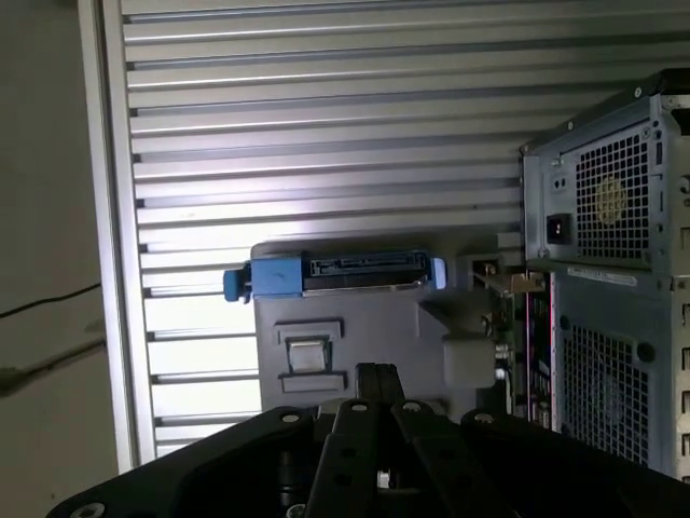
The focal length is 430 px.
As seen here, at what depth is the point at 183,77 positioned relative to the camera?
0.369m

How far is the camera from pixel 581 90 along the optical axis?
372 millimetres

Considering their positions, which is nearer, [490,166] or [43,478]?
[490,166]

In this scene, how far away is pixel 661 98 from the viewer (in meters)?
0.210

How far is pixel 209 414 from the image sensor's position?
0.385 metres

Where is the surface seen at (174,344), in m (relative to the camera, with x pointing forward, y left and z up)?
(0.381, 0.154, -0.072)

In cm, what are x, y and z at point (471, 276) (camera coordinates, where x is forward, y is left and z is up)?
(33.8, -10.0, -1.0)

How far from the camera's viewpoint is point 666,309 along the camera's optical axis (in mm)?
212

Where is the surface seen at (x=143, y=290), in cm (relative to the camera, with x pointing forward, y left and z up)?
(38.0, 18.1, -2.4)

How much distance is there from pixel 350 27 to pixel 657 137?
26.0 cm

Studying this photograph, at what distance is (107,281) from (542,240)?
381 millimetres

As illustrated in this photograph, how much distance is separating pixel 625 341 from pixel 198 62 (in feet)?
1.267

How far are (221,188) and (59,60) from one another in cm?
112.2

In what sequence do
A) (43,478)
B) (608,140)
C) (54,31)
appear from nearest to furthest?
(608,140)
(54,31)
(43,478)

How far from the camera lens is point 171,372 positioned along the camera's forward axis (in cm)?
38.2

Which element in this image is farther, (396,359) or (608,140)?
(396,359)

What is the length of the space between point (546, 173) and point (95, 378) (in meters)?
1.270

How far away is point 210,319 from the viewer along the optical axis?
38.0 cm

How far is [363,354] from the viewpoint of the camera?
1.230 ft

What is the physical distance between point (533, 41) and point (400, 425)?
15.11 inches

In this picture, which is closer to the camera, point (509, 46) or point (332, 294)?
point (332, 294)

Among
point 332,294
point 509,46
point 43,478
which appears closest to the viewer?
point 332,294

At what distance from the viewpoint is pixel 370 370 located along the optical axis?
0.160 m
